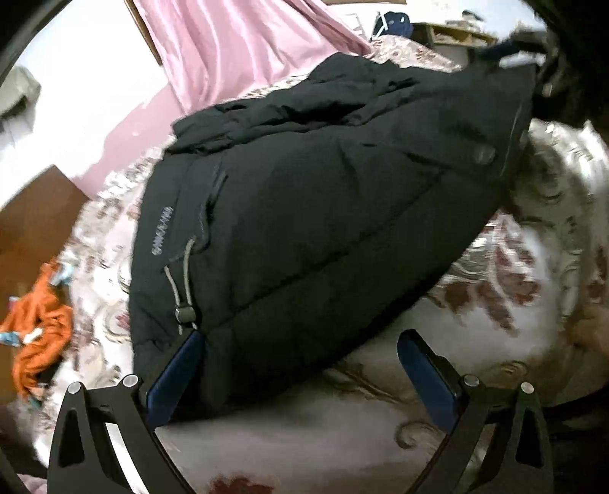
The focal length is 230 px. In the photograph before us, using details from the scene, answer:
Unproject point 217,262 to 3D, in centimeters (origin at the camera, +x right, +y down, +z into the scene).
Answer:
(-4.8, -0.2, 13.1)

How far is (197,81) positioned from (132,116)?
42.9cm

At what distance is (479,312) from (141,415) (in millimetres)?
193

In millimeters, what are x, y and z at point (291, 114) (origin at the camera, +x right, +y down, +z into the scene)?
(-12, -222, 294)

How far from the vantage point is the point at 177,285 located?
12.5cm

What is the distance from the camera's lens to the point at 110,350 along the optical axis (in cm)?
14.2

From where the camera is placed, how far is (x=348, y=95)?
28.9 centimetres

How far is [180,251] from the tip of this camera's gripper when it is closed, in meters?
0.091

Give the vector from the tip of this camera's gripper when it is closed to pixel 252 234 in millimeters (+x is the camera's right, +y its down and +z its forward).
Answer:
(-28, -53, 5)

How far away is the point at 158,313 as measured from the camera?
11.8 centimetres

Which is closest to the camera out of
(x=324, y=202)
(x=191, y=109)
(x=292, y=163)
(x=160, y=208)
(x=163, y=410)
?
(x=163, y=410)

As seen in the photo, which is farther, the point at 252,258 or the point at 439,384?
the point at 252,258

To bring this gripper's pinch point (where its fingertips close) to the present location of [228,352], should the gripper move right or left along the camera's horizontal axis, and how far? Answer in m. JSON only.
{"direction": "left", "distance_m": 0.035}

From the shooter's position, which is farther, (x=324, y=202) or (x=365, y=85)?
(x=365, y=85)

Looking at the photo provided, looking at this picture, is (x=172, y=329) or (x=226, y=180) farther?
(x=226, y=180)

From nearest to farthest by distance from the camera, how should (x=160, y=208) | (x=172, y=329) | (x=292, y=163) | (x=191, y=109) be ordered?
(x=172, y=329) < (x=292, y=163) < (x=160, y=208) < (x=191, y=109)

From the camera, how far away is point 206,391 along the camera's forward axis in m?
0.098

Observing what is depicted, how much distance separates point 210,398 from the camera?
97 millimetres

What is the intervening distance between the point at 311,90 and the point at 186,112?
0.994m

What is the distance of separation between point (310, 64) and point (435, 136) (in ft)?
4.192

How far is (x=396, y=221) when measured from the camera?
0.431ft

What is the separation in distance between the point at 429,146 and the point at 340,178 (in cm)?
8.5

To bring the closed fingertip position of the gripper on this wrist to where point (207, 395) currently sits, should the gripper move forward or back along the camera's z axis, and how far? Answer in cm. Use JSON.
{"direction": "back", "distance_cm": 3.3}

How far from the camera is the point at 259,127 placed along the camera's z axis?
0.960ft

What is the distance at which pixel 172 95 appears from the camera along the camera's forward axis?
2.890ft

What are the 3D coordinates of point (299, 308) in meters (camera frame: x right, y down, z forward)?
(0.000, 0.022, 0.116)

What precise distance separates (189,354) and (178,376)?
0.013 m
